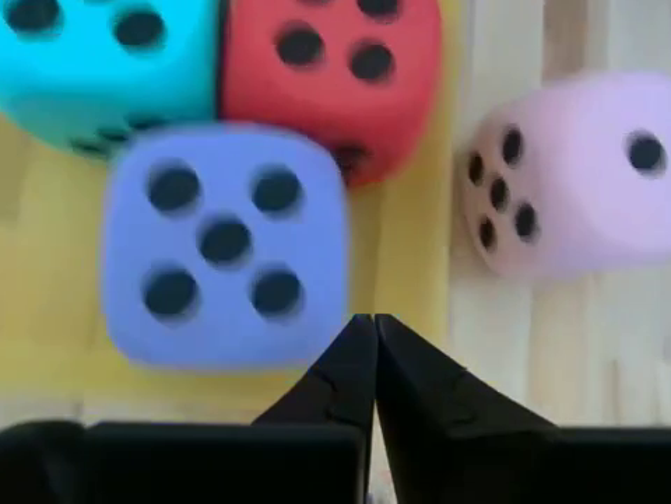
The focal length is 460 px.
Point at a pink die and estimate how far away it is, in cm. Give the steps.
Position in the image: (592, 177)
Edges: (577, 78), (605, 267)
Apparent size = √((605 − 577)² + (267 − 78)²) = 191 px
Actual size ≈ 7.6 cm
Distance from the camera = focal length × actual size ÷ apparent size = 460 × 7.6 ÷ 191 = 18.3 cm
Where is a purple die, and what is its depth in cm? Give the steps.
Position in the image: (225, 263)
Edges: (104, 247), (347, 247)
Apparent size = 347 − 104 = 243 px
Actual size ≈ 7.7 cm
Distance from the camera = focal length × actual size ÷ apparent size = 460 × 7.7 ÷ 243 = 14.6 cm
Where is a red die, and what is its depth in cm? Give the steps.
Position in the image: (332, 60)
Edges: (222, 93), (434, 93)
Apparent size = 434 − 222 = 212 px
Actual size ≈ 7.6 cm
Distance from the camera = focal length × actual size ÷ apparent size = 460 × 7.6 ÷ 212 = 16.5 cm
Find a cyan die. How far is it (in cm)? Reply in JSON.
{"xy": [98, 67], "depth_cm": 14.7}
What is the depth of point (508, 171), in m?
0.191
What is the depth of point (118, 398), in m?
0.208
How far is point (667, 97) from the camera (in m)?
0.182
